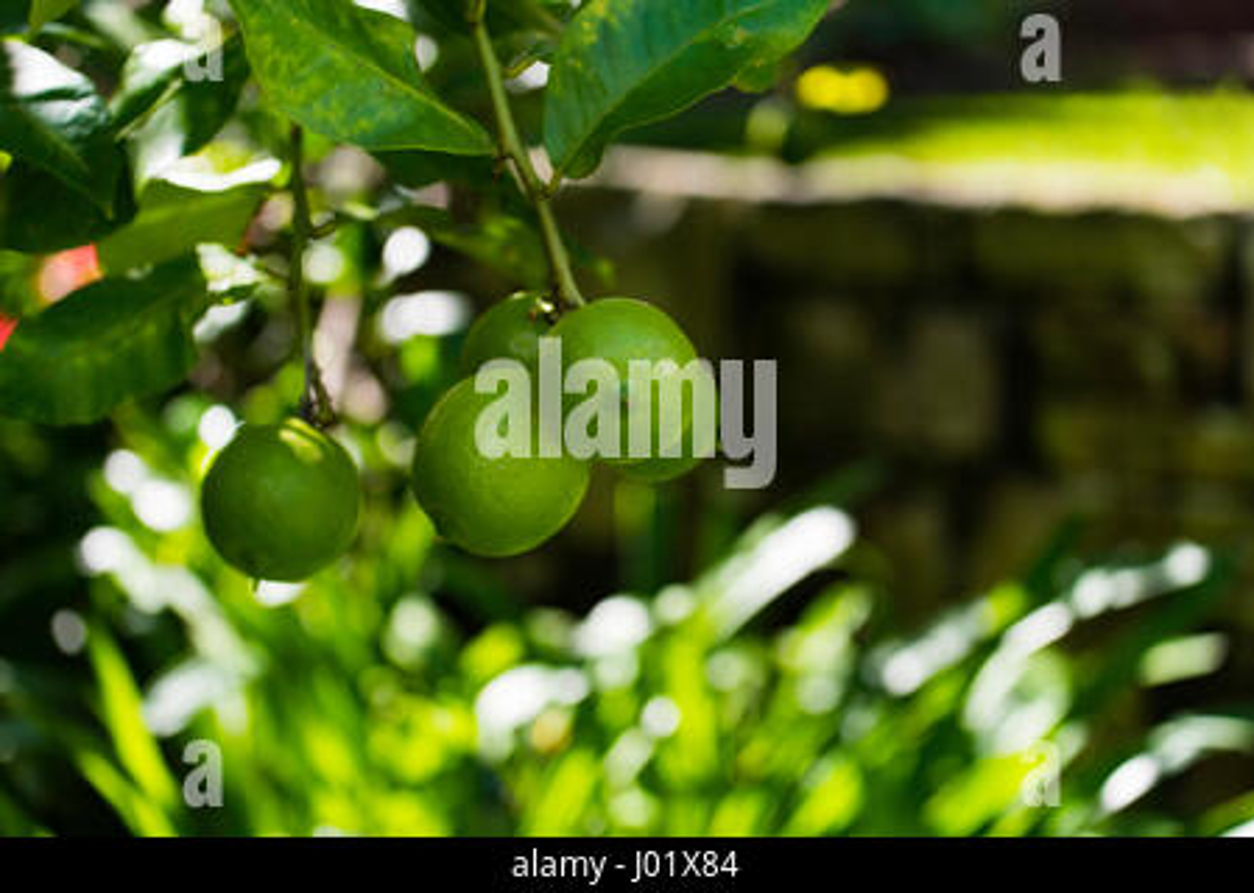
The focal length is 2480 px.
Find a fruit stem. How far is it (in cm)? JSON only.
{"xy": [300, 291], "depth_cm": 74.4}
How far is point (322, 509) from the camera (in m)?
0.73
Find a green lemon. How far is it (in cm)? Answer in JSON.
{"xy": [490, 484], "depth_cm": 68.8}
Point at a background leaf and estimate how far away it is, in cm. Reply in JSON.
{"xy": [180, 224], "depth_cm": 81.1}
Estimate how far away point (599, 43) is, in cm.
69.3
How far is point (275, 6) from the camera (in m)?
0.67
